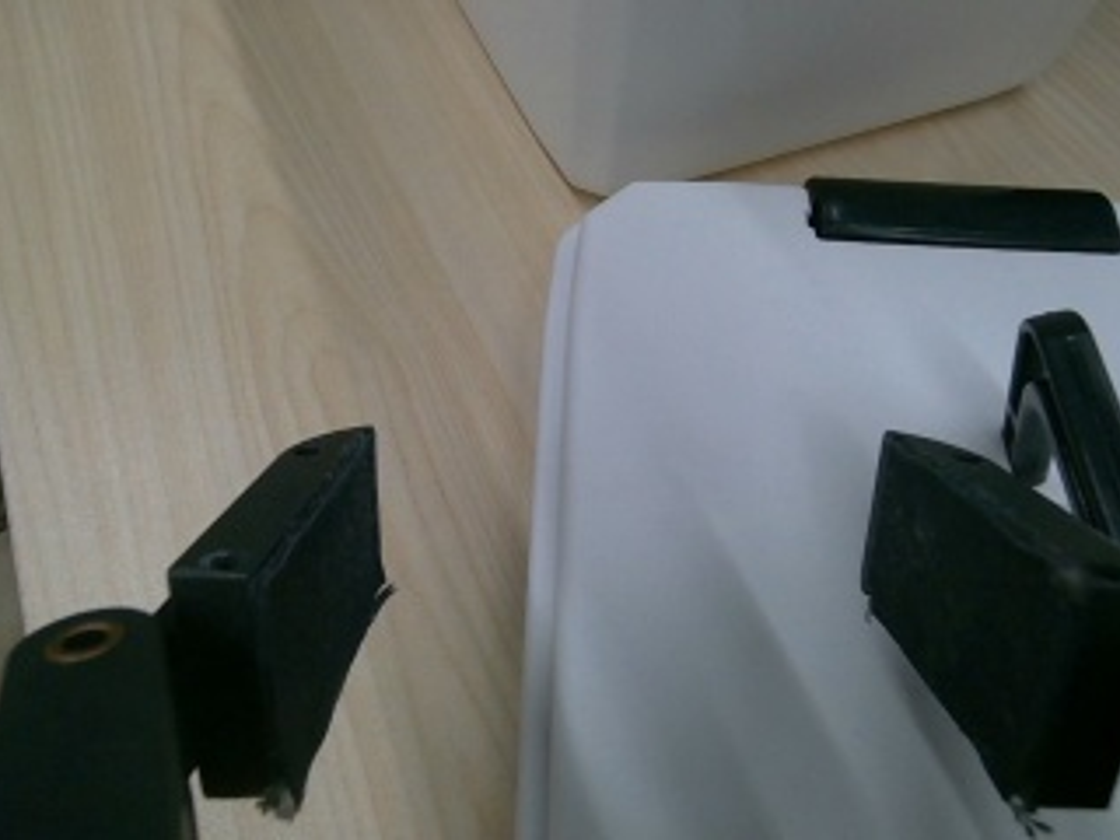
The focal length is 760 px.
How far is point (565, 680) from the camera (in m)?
0.12
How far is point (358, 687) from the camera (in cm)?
14.4
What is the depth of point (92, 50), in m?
0.23
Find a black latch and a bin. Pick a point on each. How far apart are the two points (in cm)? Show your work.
Black latch: at (964, 215), depth ≈ 16.5 cm
Bin: at (785, 68), depth ≈ 17.6 cm
Gap in the image plane ≈ 5.1 cm
Depth gap = 17.6 − 16.5 = 1.1 cm
Total distance = √(gap in the image plane² + depth gap²) = √(5.1² + 1.1²) = 5.2 cm
